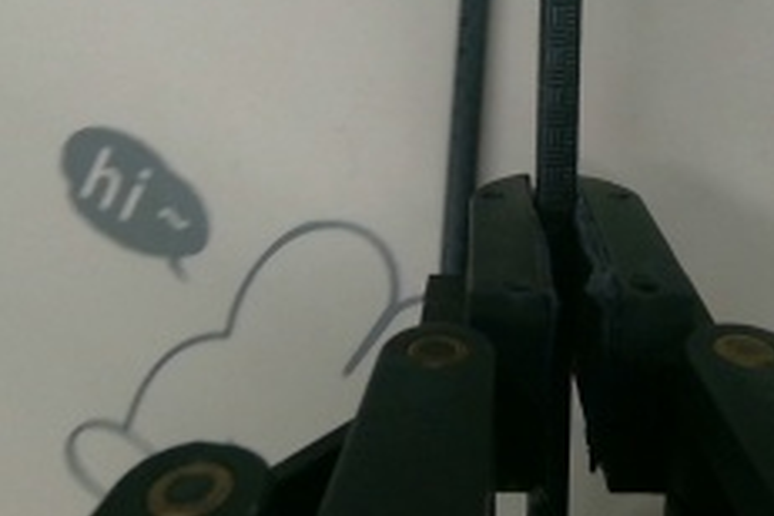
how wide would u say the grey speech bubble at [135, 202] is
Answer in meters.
roughly 0.017 m

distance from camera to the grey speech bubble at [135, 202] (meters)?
0.133 m, roughly.

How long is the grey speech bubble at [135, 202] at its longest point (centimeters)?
Roughly 3.2 cm.

